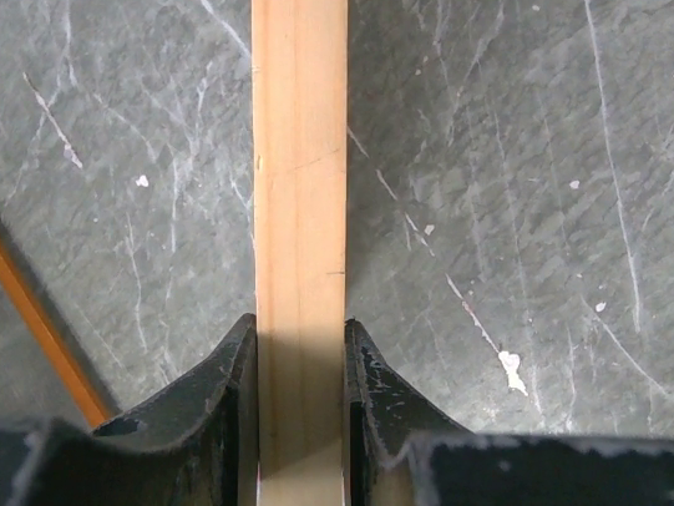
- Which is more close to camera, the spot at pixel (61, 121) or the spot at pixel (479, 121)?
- The spot at pixel (479, 121).
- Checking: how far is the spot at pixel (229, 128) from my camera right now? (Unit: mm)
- 461 millimetres.
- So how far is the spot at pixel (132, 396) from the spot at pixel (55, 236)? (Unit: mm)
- 174 millimetres.
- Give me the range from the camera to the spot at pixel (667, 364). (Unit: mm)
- 405 millimetres.
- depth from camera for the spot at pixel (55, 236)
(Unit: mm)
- 518 millimetres.
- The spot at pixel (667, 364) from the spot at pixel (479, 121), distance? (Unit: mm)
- 233 millimetres.
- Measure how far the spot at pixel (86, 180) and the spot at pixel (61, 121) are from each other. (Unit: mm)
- 59 millimetres.
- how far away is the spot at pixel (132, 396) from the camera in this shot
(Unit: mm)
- 523 millimetres.
